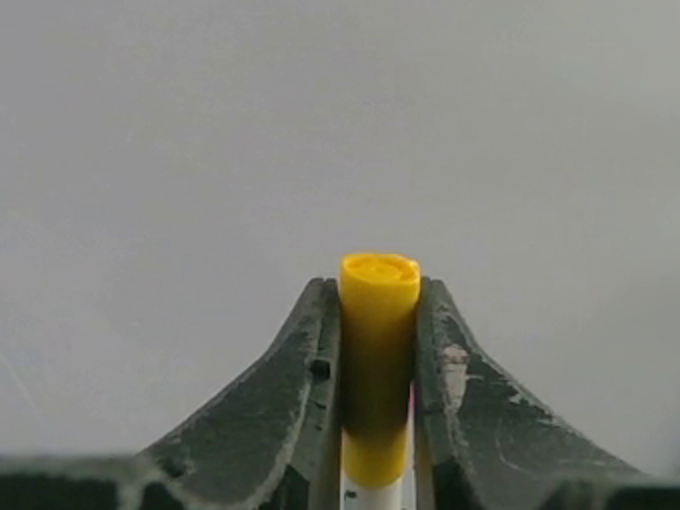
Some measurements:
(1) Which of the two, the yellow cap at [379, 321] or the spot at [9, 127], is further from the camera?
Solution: the spot at [9, 127]
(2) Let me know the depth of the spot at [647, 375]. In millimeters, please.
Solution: 790 mm
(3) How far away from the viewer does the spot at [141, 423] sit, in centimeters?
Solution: 78.0 cm
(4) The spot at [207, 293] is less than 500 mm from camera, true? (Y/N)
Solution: N
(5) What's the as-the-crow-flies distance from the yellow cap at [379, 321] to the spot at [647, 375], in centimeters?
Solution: 71.9 cm
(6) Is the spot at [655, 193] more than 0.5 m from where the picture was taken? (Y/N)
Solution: Y
